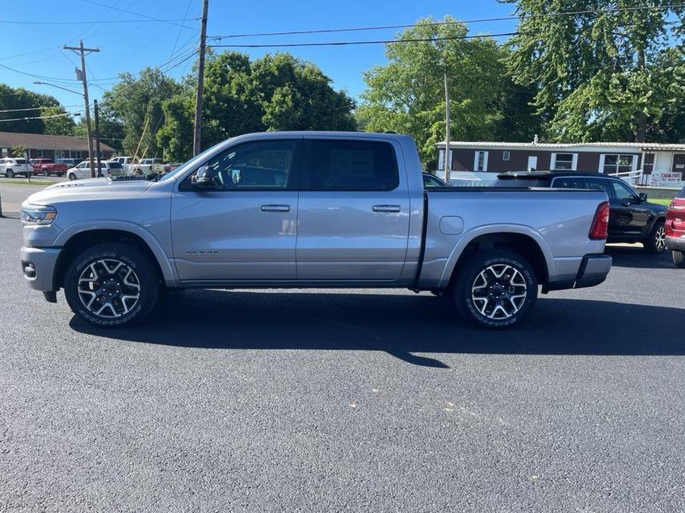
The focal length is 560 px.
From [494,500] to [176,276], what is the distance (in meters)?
3.77

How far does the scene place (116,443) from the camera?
3.42m

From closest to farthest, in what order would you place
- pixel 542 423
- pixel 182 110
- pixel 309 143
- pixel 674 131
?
pixel 542 423 → pixel 309 143 → pixel 182 110 → pixel 674 131

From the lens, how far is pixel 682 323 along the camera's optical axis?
6.58m

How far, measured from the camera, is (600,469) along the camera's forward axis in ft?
10.8

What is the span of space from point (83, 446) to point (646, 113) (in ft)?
131

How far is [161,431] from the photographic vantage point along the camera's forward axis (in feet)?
11.8

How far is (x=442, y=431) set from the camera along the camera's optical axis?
12.1 feet

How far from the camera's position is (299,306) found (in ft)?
22.7

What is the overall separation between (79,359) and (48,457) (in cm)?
171

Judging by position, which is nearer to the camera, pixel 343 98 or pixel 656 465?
pixel 656 465

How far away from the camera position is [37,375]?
14.6 feet

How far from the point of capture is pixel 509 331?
6001 millimetres

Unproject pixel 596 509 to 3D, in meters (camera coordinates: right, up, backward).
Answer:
(1.29, -1.29, -2.91)

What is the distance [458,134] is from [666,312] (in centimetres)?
4175

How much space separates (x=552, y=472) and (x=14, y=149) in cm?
7533

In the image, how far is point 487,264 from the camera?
5.86m

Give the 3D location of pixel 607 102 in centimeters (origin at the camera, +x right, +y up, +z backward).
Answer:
(1758, 1029, -3776)

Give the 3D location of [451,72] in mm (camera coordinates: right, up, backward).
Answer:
(9294, 15625, -48006)

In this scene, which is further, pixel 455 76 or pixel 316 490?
pixel 455 76

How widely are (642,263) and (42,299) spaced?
1050 centimetres

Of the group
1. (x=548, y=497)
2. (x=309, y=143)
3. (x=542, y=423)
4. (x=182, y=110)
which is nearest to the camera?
(x=548, y=497)
